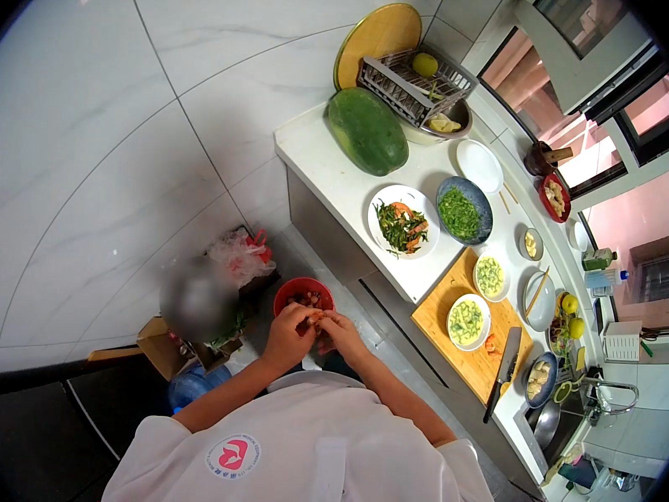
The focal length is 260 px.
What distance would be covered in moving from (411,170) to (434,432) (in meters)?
0.68

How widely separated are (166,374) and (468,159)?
1.60m

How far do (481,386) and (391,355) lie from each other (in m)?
0.95

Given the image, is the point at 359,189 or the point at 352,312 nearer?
the point at 359,189

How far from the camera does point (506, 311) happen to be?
0.66m

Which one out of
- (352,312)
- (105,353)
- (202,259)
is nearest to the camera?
(105,353)

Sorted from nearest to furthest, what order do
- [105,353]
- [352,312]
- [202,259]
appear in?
[105,353]
[202,259]
[352,312]

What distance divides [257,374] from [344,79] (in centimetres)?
75.1

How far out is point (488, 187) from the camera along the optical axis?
73.5cm

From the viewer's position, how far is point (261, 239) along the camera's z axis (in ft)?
3.20

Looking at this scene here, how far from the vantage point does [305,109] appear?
0.66 metres

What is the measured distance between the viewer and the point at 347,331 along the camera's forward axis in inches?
17.51

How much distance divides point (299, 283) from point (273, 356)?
2.964 ft

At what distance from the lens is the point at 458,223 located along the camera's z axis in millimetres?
654

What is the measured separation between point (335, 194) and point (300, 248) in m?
0.94

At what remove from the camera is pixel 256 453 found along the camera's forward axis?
166 mm

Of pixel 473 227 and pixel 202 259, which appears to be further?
pixel 202 259

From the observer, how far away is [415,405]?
1.207ft

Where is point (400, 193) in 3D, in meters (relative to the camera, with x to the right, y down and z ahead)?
(0.181, -0.156, 0.674)

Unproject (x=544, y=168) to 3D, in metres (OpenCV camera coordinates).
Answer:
(0.716, -0.289, 0.625)

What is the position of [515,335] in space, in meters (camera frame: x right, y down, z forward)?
(0.601, 0.269, 0.658)

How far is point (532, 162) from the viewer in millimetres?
657
